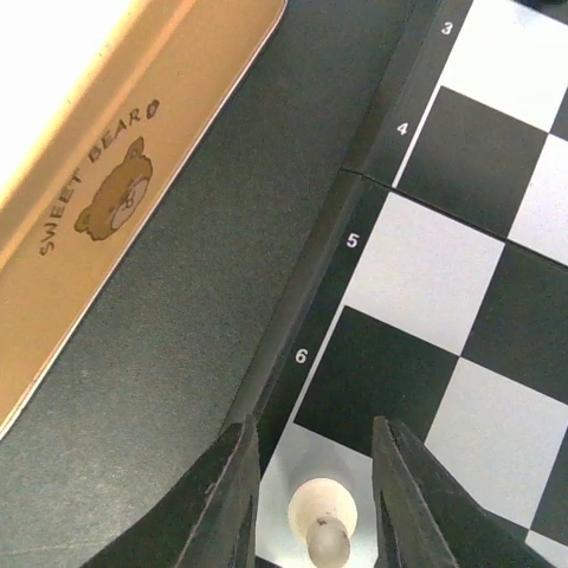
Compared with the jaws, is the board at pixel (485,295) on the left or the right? Right
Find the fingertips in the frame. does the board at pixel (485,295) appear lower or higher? Higher
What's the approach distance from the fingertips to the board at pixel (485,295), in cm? 3.4 centimeters
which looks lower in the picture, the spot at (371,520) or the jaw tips The spot at (371,520)
